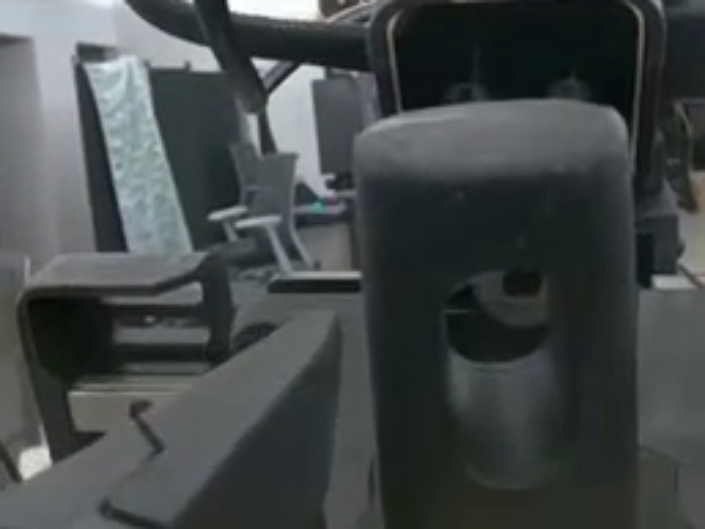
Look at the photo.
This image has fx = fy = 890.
Q1. What's the z-distance of point x=495, y=431 from the camera?
A1. 8.4 cm

Q2. Work out how far point x=659, y=404 is from point x=495, y=431.
A2. 5.5 cm

Q3. Say the depth of point x=432, y=47.
A3. 15.1 cm

Q4. distance camera point x=256, y=516
A4. 7.9 cm

Q5. closer one? point x=659, y=404 / point x=599, y=58
A5. Point x=659, y=404

Q6. Answer this for the image: point x=333, y=297 closer to the camera than point x=286, y=187? Yes or no?
A6. Yes

